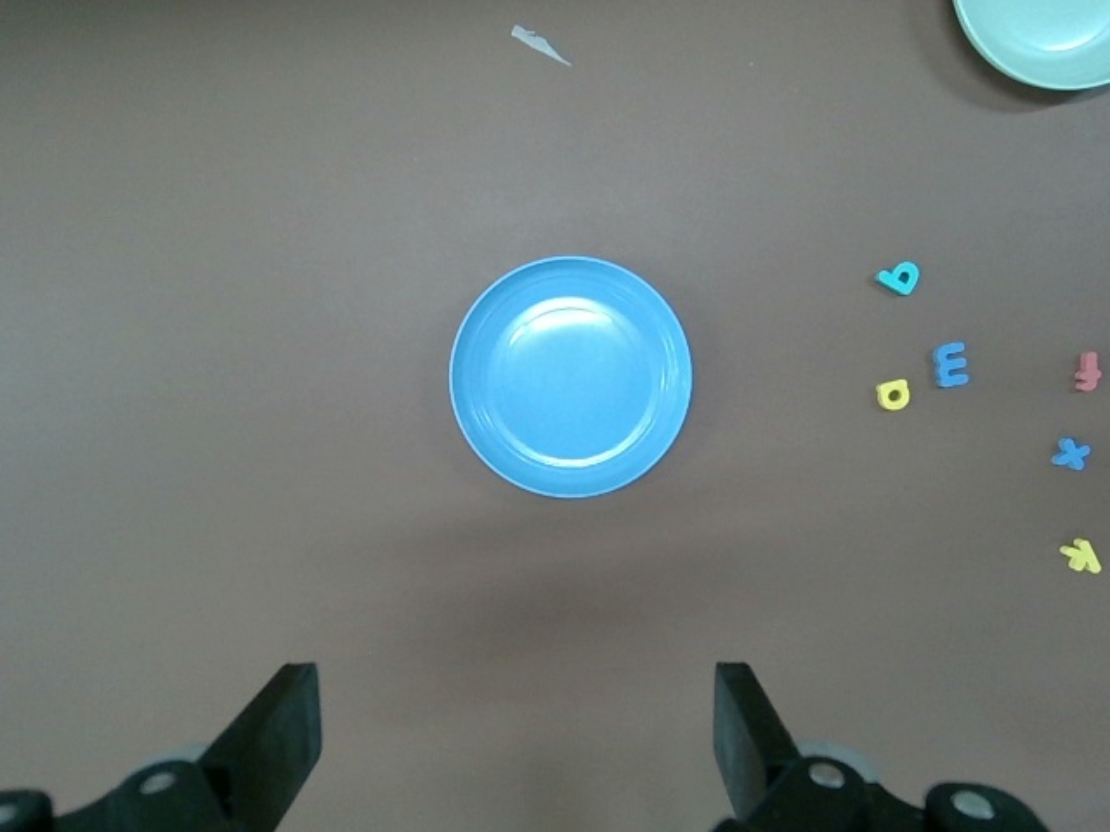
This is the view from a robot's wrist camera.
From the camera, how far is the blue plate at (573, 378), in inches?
22.3 inches.
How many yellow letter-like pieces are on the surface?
Two yellow pieces
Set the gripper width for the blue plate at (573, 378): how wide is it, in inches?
7.8 inches.
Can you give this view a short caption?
Plates and colorful small shapes on a plain surface
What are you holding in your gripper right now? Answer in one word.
Nothing
